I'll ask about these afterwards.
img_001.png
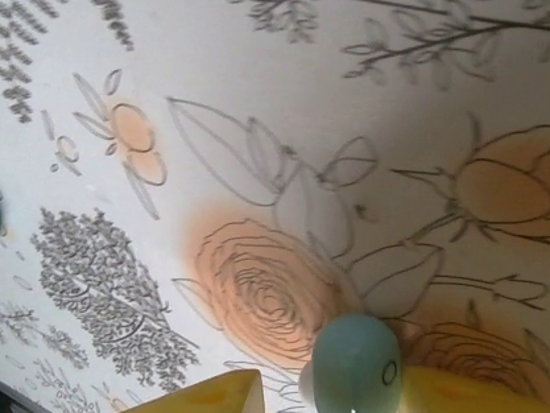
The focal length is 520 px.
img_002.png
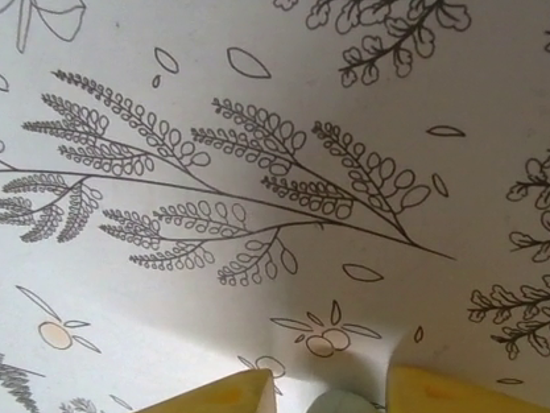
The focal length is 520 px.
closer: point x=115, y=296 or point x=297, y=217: Point x=297, y=217.
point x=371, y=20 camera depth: 65mm.
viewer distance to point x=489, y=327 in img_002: 79mm.
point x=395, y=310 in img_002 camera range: 84mm.
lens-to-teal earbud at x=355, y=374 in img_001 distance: 85mm.
